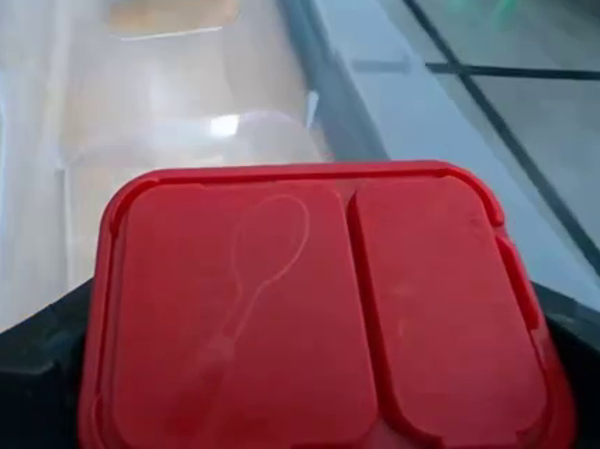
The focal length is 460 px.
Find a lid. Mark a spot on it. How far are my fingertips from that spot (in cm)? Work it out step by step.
Where the fingertips would meet: pixel (291, 275), depth ≈ 10.9 cm
Lid: pixel (309, 311), depth ≈ 6.6 cm
Forward = object depth - fingertip depth = 6.6 - 10.9 = -4.3 cm
Right of the fingertips ≈ -0.2 cm
Down from the fingertips ≈ -0.2 cm
Straight-line distance = √(forward² + right² + down²) = √((-4.3)² + (-0.2)² + (-0.2)²) = 4.3 cm
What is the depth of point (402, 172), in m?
0.079
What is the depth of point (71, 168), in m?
0.216
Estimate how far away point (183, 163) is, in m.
0.229
